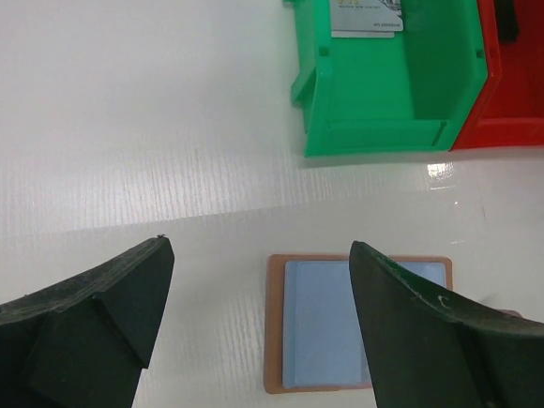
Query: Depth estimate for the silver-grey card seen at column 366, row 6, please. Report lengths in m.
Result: 0.324 meters
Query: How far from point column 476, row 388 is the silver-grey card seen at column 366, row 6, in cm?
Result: 33.6 centimeters
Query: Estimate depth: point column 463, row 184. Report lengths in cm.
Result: 32.5 centimeters
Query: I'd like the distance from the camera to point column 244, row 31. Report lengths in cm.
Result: 30.7 centimeters
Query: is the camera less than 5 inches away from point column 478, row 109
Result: no
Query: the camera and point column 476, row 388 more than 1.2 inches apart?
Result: yes
